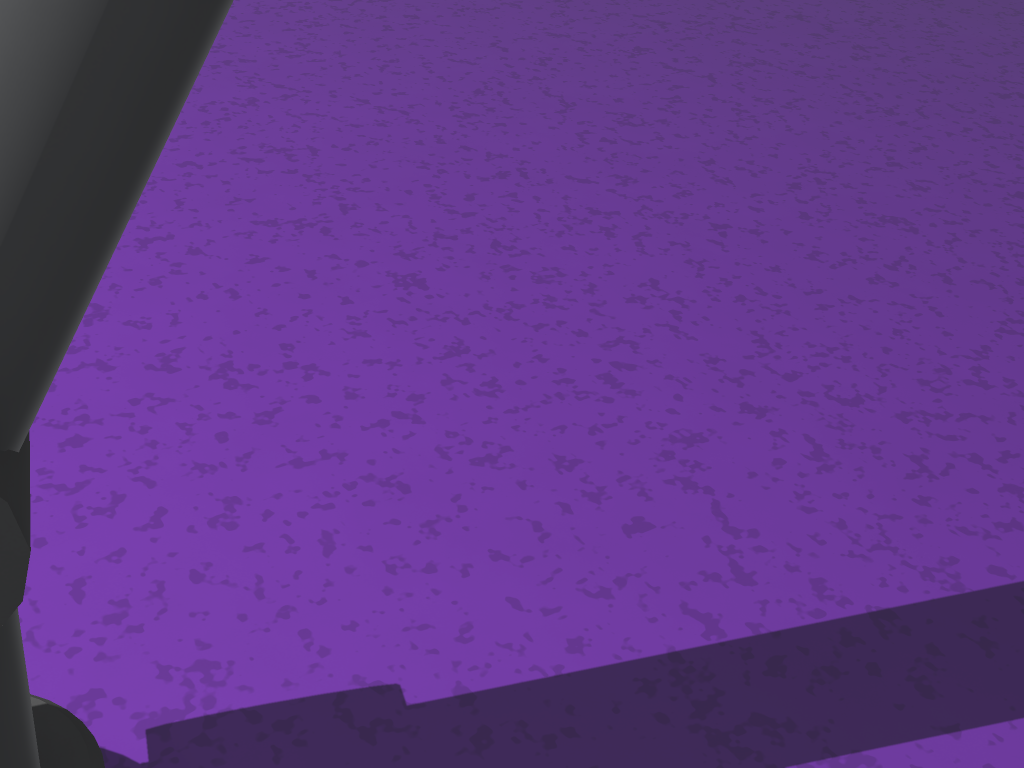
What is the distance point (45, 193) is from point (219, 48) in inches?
31.62

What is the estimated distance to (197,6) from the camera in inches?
10.26

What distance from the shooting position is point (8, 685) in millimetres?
344

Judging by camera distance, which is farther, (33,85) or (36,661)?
(36,661)

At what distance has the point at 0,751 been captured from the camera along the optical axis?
0.349 meters

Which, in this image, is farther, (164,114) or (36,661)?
(36,661)

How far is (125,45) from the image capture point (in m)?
0.256

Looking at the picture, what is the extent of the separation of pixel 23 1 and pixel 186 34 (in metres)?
0.031

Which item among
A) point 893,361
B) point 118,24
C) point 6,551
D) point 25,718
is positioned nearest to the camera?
point 118,24

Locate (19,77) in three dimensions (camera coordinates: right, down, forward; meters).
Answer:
(-0.094, -0.059, 0.254)

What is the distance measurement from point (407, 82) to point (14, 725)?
0.723 metres

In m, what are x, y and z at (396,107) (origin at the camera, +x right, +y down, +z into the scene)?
(-0.083, -0.198, 0.953)

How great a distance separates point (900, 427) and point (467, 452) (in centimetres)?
21.5

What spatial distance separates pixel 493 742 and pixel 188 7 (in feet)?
0.918

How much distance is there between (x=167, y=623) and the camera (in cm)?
48.6

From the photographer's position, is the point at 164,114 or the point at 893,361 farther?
the point at 893,361

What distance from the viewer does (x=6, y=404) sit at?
11.53 inches

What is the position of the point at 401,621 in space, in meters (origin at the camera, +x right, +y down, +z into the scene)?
(-0.041, 0.089, 0.498)

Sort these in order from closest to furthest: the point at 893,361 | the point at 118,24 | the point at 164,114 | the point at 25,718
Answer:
the point at 118,24 → the point at 164,114 → the point at 25,718 → the point at 893,361

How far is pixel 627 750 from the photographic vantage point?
17.85 inches

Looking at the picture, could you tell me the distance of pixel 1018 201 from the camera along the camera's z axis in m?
0.906

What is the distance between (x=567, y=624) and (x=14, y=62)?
1.038 feet

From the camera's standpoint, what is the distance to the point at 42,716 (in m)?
0.398
